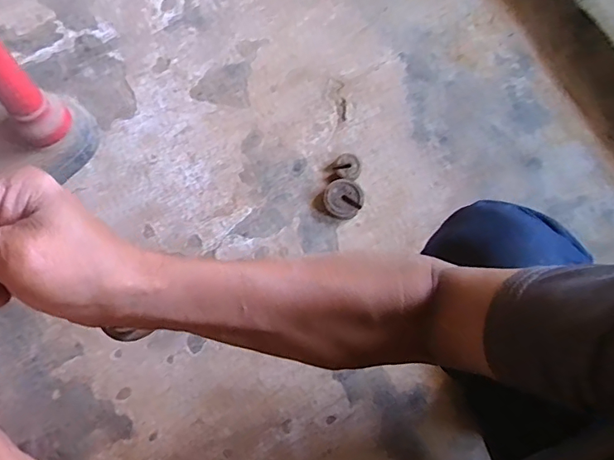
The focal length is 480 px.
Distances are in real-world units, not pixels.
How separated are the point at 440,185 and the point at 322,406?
42.3cm

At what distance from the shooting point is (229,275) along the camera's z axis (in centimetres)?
30.8

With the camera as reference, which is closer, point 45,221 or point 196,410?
point 45,221

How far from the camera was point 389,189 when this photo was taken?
84.9cm

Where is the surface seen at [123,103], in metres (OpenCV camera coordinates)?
(-0.342, -0.237, 0.901)

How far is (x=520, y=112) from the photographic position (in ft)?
2.938

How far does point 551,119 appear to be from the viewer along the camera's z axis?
0.883 meters

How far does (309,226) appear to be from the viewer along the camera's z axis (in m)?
0.830

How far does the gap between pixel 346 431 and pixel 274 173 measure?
1.453 ft

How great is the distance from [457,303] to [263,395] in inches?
19.53

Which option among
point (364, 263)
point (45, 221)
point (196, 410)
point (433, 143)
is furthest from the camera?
point (433, 143)

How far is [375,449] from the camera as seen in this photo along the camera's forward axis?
72.1 centimetres

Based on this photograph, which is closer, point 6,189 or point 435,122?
point 6,189

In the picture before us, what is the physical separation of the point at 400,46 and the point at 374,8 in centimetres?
11.2

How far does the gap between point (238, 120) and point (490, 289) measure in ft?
2.200

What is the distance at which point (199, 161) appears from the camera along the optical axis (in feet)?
2.856

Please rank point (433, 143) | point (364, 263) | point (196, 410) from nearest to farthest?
point (364, 263) < point (196, 410) < point (433, 143)

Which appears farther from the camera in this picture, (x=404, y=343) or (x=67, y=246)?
(x=404, y=343)

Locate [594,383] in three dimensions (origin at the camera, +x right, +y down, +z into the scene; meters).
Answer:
(0.153, 0.082, 0.257)

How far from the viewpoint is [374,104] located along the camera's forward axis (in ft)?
2.953

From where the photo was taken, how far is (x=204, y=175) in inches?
33.89

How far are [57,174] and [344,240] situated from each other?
0.473 m

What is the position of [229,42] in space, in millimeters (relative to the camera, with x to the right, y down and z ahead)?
(-150, -366, 943)
